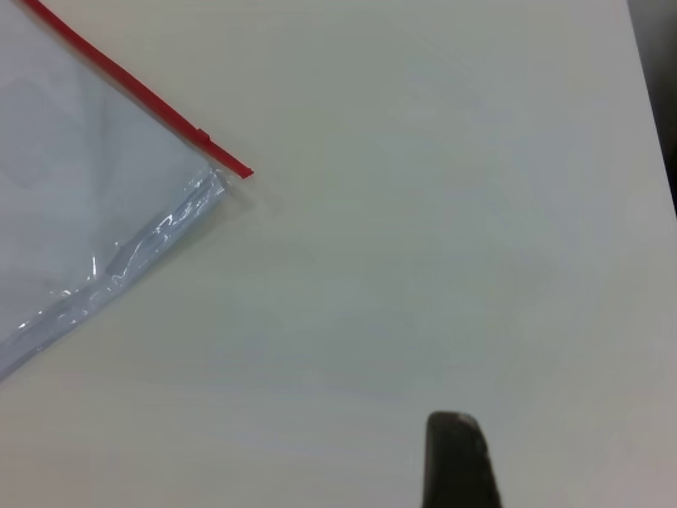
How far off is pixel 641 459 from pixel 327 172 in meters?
0.285

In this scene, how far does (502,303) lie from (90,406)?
0.911 feet

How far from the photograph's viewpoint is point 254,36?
0.639m

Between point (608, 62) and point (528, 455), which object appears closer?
point (528, 455)

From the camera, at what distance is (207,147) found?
575 millimetres

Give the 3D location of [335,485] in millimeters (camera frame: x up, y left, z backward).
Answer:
(-138, 2, -459)

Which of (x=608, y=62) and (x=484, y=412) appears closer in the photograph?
(x=484, y=412)

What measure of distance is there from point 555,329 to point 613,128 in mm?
192

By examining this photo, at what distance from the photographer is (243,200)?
0.556 m

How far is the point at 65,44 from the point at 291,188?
226 millimetres

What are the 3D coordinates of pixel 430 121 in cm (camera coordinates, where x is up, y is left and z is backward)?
(10.4, -7.2, -60.7)

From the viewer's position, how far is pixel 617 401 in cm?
50.3

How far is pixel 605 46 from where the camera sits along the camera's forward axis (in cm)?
66.6

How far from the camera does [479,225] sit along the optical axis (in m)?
0.561

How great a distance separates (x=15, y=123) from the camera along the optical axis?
0.571m

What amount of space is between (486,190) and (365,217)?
0.096 meters

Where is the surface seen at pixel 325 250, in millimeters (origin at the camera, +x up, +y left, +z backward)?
(2, 9, -540)

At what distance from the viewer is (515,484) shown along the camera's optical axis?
1.539 ft

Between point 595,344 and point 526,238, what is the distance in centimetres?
8.9

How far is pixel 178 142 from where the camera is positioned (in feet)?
1.883
